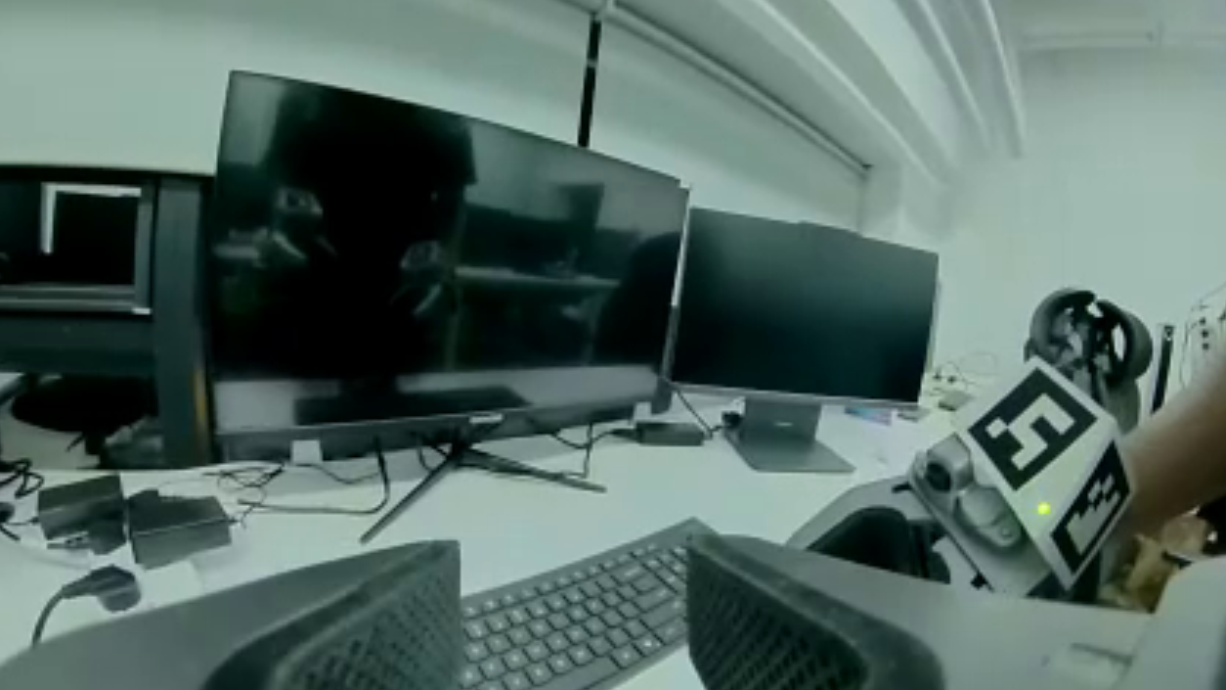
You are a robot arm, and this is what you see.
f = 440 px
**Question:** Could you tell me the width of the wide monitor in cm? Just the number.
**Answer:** 37.0

